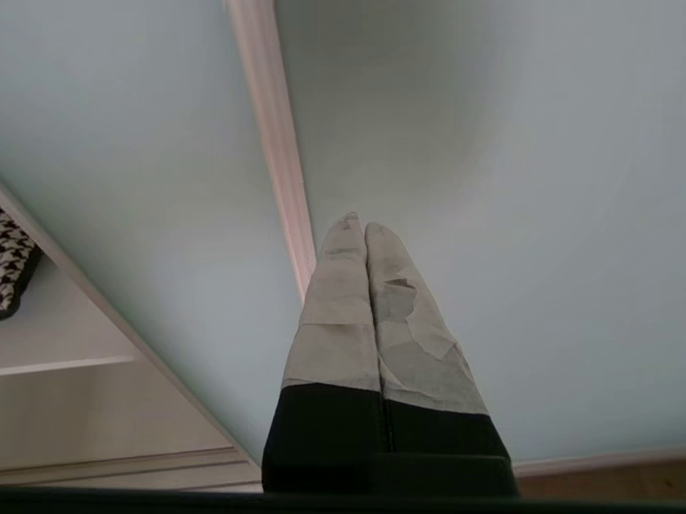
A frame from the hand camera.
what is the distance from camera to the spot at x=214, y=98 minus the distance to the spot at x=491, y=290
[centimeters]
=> Something like -17.2 centimetres.
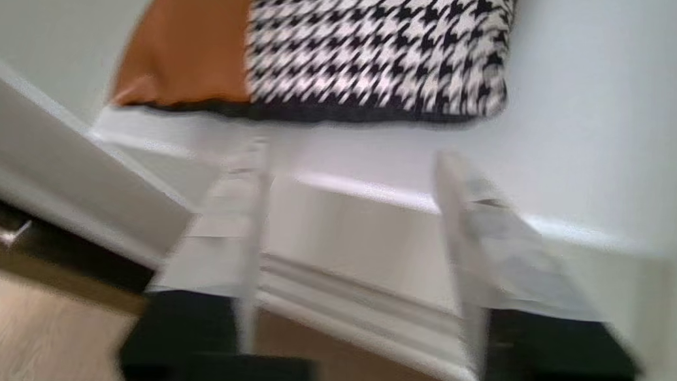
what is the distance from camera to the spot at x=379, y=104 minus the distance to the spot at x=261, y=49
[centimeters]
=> Something like -4.6 centimetres.
